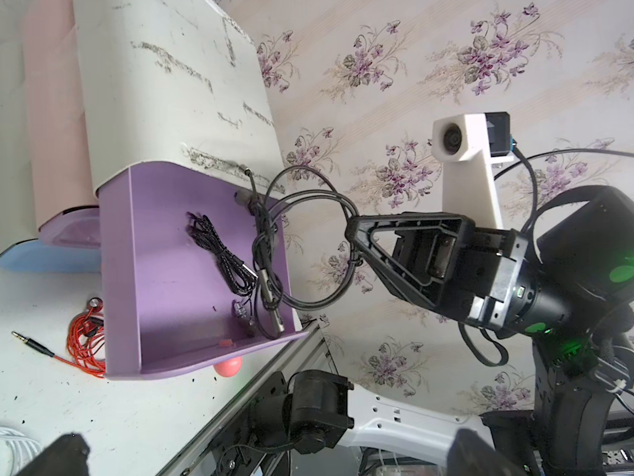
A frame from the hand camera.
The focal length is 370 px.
depth at the open purple drawer near [182, 280] ... 31 cm
Euclidean distance the point at [322, 146] to the point at [187, 80] ... 56 cm
distance camera to the point at [492, 182] ... 29 cm
more remote of the point at [329, 48] and the point at [588, 294] ... the point at [329, 48]
farther item, the point at [92, 138] vs the point at [322, 146] ... the point at [322, 146]
the point at [205, 108] observed depth ... 28 cm
the point at [187, 80] distance from lens ... 27 cm
